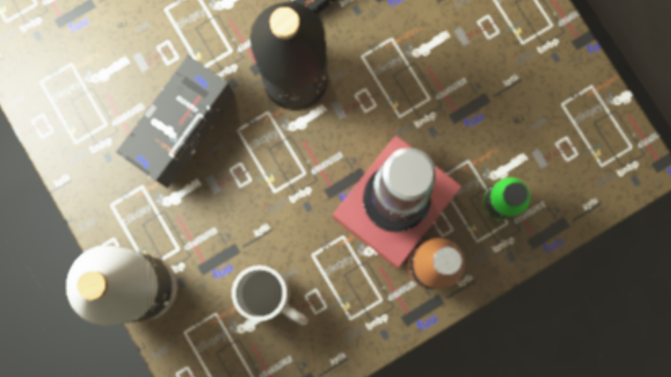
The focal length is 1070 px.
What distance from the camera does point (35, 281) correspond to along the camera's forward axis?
211.6 cm

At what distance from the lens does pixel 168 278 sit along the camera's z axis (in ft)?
4.490

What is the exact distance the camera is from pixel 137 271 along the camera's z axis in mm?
1190

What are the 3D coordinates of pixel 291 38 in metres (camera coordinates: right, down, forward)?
(-0.048, -0.164, 1.165)

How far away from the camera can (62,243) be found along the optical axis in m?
2.124

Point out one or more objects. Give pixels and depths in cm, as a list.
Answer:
- bottle (436,265): 120.0 cm
- mug (263,296): 142.3 cm
- can (407,178): 107.7 cm
- box (177,121): 135.2 cm

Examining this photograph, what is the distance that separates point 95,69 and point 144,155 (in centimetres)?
18.6

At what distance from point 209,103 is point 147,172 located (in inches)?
4.59

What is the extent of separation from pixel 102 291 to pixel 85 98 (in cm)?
41.9

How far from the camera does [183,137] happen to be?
53.16 inches

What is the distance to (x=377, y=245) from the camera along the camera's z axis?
1.361 m

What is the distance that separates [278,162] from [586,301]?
0.912m

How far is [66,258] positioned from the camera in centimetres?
212.1

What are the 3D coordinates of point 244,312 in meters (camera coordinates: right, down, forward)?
(-0.113, 0.152, 1.320)

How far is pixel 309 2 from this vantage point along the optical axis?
56.19 inches
